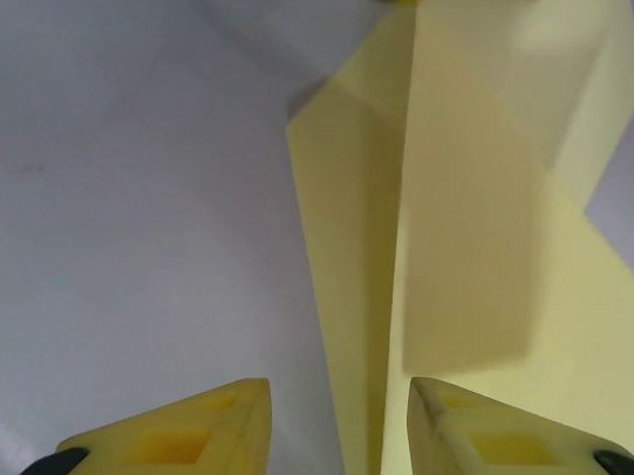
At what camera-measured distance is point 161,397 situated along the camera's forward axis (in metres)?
0.125

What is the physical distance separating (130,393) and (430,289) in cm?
9.1

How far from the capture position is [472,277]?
14.5 cm

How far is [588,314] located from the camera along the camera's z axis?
0.476 ft

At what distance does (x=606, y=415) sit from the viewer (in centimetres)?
13.5

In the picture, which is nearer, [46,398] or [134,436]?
[134,436]

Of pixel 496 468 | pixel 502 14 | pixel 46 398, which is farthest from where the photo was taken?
pixel 502 14

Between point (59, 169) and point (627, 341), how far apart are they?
0.187 meters

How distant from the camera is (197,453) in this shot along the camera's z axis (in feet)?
0.243

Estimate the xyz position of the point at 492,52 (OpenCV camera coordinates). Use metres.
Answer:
(0.068, -0.071, 0.174)

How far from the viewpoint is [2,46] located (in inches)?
6.05

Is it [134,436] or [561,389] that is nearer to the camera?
[134,436]

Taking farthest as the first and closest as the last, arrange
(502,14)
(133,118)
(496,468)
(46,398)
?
1. (502,14)
2. (133,118)
3. (46,398)
4. (496,468)

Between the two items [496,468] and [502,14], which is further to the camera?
[502,14]

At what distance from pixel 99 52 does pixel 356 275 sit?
114 millimetres

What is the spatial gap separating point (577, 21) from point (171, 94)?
0.534 ft

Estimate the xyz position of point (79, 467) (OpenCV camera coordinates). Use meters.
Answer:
(-0.032, 0.031, 0.062)

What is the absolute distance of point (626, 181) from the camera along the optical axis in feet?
0.533

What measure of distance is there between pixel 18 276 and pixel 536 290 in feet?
0.511

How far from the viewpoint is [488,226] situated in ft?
0.496

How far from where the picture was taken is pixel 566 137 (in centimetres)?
16.6

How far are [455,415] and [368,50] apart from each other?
136 mm

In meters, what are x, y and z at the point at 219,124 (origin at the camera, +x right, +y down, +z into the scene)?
(-0.032, -0.037, 0.153)
